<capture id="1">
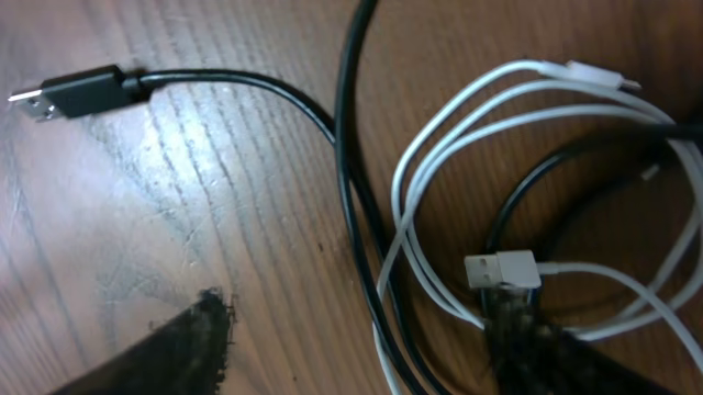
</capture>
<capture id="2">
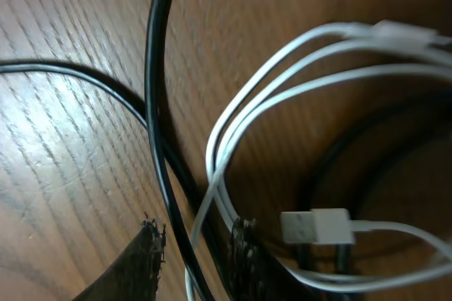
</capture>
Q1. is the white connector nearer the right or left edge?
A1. right

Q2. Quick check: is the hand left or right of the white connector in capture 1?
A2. left

